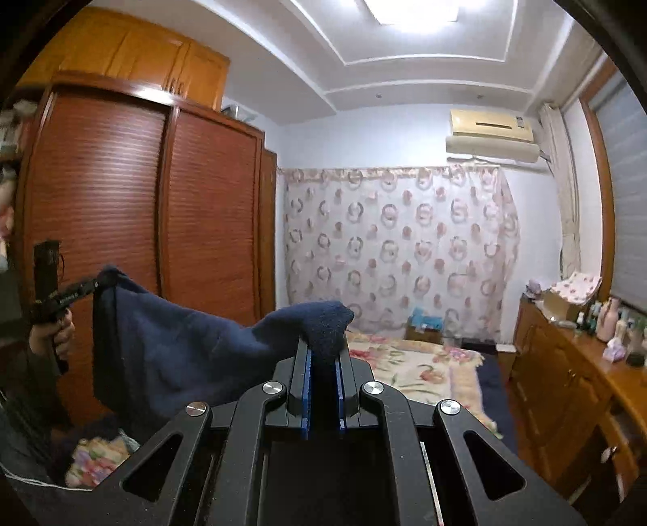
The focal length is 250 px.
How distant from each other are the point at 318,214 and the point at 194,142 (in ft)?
4.99

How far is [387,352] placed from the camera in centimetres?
142.7

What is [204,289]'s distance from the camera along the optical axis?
3.991 feet

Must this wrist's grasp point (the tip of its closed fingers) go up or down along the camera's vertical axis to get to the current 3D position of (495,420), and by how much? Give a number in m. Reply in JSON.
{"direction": "down", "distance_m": 0.540}

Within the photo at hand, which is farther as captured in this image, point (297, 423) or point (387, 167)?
point (387, 167)

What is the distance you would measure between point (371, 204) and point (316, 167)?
2.245 feet

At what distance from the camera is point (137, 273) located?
86.9cm

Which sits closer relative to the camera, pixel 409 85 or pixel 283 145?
pixel 409 85

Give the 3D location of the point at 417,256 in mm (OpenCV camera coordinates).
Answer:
(825, -191, 2088)

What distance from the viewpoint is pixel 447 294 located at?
78.79 inches

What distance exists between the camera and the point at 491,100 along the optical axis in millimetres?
1429

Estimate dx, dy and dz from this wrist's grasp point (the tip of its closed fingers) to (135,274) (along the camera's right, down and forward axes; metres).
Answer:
(-0.791, -0.055, 0.732)

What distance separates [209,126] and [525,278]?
8.339 feet

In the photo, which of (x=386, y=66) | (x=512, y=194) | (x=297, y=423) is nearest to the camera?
(x=297, y=423)

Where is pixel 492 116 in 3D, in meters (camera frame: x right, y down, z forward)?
(1.436, -1.371, 1.447)

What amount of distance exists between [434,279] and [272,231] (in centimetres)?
160.5

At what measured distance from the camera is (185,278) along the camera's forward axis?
3.598 feet

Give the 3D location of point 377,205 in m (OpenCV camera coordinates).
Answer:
(0.493, -0.652, 2.166)

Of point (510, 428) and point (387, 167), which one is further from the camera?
point (387, 167)

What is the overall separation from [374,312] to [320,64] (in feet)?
7.25

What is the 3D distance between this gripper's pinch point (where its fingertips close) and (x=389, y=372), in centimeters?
122.7

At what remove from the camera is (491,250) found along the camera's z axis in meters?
1.77

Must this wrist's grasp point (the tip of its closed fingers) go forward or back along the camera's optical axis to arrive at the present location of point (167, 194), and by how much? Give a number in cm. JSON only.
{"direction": "forward", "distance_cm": 80.9}

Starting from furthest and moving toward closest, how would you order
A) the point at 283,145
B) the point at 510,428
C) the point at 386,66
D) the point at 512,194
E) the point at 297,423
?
the point at 283,145
the point at 512,194
the point at 386,66
the point at 510,428
the point at 297,423

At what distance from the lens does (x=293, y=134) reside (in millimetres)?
2408

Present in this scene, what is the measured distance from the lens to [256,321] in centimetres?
165.4

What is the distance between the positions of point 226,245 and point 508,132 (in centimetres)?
231.2
